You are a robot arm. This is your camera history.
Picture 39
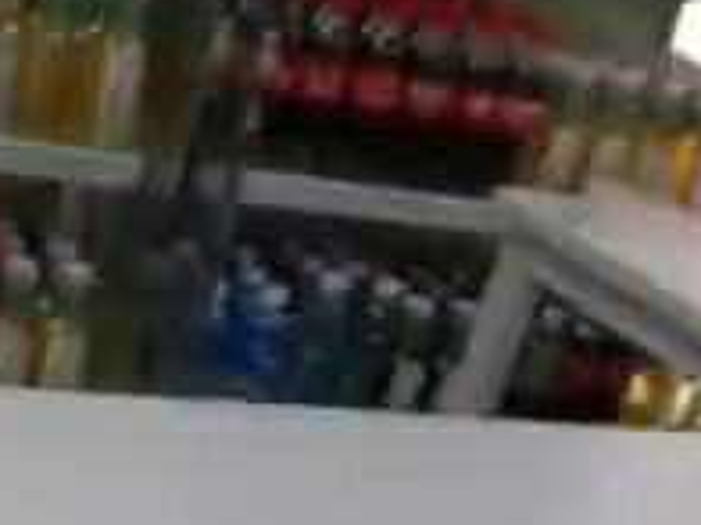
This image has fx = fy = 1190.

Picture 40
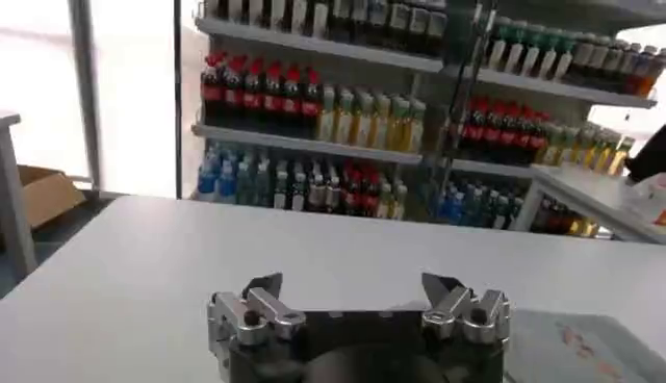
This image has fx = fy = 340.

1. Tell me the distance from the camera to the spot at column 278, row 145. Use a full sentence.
The camera's distance to the spot at column 278, row 145 comes out to 1.28 meters.
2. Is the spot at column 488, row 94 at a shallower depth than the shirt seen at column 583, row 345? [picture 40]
nope
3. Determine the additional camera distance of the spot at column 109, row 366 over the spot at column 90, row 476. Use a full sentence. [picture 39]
Subtracting the depth of the spot at column 90, row 476 from that of the spot at column 109, row 366 gives 0.90 meters.
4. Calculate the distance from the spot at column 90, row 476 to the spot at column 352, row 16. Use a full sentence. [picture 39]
The segment joining the spot at column 90, row 476 and the spot at column 352, row 16 has a length of 1.03 meters.
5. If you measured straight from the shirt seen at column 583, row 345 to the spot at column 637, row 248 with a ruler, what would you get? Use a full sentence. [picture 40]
The actual distance between the shirt seen at column 583, row 345 and the spot at column 637, row 248 is close to 0.46 meters.
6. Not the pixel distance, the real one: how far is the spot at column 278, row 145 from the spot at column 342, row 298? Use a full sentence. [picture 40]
The Euclidean distance from the spot at column 278, row 145 to the spot at column 342, row 298 measures 0.95 meters.
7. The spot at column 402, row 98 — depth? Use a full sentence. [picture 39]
The spot at column 402, row 98 is at a depth of 1.51 meters.
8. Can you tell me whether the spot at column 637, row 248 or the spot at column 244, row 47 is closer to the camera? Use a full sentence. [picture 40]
When the spot at column 637, row 248 and the spot at column 244, row 47 are compared by distance to the camera, the closer is the spot at column 637, row 248.
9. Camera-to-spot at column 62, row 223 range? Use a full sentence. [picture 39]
The photo places the spot at column 62, row 223 at a depth of 1.50 meters.
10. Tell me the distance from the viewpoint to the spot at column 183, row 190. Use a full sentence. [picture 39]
The camera sees the spot at column 183, row 190 at a depth of 1.30 meters.
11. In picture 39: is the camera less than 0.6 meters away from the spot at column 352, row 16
nope
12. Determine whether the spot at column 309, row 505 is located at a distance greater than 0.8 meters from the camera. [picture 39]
nope
